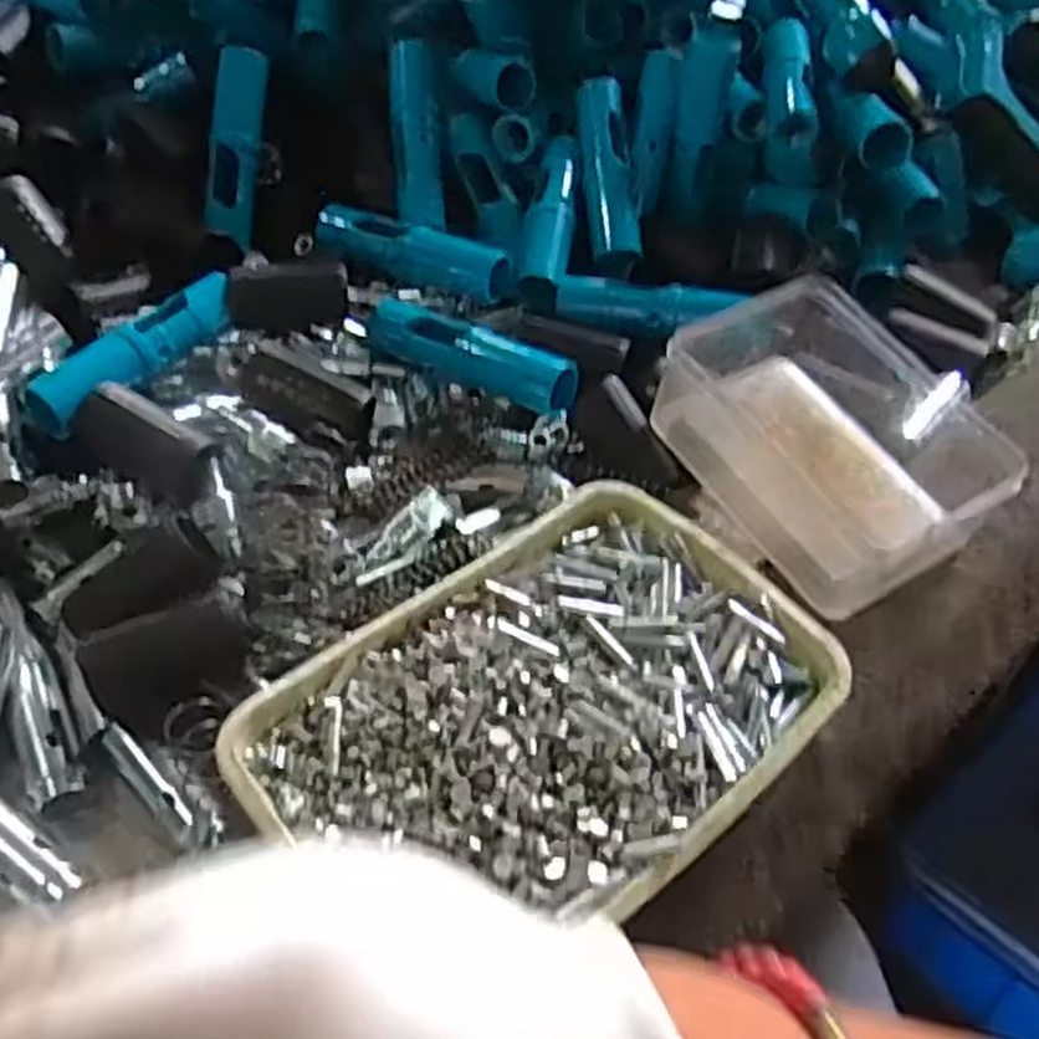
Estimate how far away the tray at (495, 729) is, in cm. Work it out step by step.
Edges: (269, 840), (721, 543)
True size ≈ 20.1 cm
Size in pixels = √((721 - 269)² + (840 - 543)²) = 541 px
Focal length ≈ 990 px
Depth = focal length · true size / size in pixels = 990 · 20.1 / 541 = 36.8 cm
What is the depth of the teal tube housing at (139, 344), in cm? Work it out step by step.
Edges: (31, 416), (227, 293)
True size ≈ 11.6 cm
Size in pixels = √((227 - 31)² + (416 - 293)²) = 231 px
Depth = focal length · true size / size in pixels = 990 · 11.6 / 231 = 49.7 cm
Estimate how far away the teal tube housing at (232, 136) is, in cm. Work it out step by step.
Edges: (245, 47), (227, 237)
True size ≈ 11.7 cm
Size in pixels = √((245 - 227)² + (237 - 47)²) = 191 px
Depth = focal length · true size / size in pixels = 990 · 11.7 / 191 = 60.6 cm
